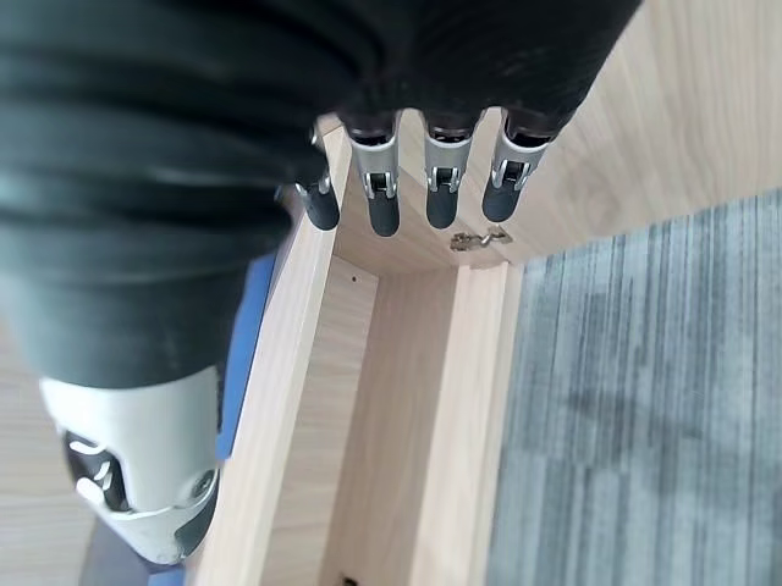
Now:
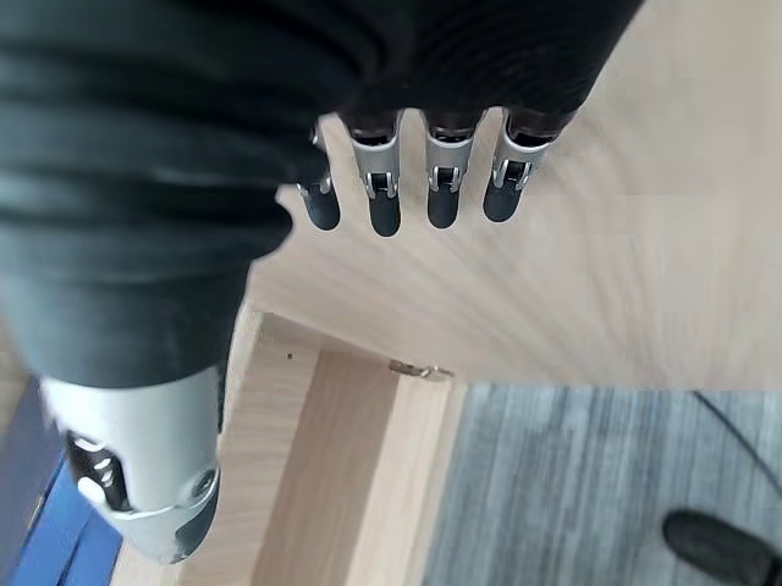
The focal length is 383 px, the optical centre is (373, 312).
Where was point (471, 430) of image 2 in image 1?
[532, 308]
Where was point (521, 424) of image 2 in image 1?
[580, 290]
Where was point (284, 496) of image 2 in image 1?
[361, 405]
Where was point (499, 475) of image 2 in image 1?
[565, 340]
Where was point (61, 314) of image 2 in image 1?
on the gripper
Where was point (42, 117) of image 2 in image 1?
on the gripper
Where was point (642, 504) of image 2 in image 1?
[712, 324]
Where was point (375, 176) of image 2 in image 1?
on the gripper
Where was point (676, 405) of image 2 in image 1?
[733, 227]
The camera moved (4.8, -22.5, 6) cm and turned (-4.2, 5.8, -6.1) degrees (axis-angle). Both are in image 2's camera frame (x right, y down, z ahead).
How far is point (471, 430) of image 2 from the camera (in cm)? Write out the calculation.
Same point in image 1: (532, 308)
Lens distortion: small
Without the rotation = (532, 308) rotated by (4.2, -5.8, 6.1) degrees = (490, 295)
Disparity in y = 295 − 430 = -135 px
Pixels from centre = 295 − 312 = -17 px
Depth = (focal length × move down − pixels from centre × move ahead) ÷ disparity = (383 × (-22.5) − (-17) × 6) ÷ (-135) = (-8617.5 − (-102)) ÷ (-135) = -8515.5 ÷ (-135) = 63.1 cm
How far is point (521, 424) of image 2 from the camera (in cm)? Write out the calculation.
Same point in image 1: (580, 290)
Lens distortion: small
Without the rotation = (580, 290) rotated by (4.2, -5.8, 6.1) degrees = (536, 283)
Disparity in y = 283 − 424 = -141 px
Pixels from centre = 283 − 312 = -29 px
Depth = (focal length × move down − pixels from centre × move ahead) ÷ disparity = (383 × (-22.5) − (-29) × 6) ÷ (-141) = (-8617.5 − (-174)) ÷ (-141) = -8443.5 ÷ (-141) = 59.9 cm
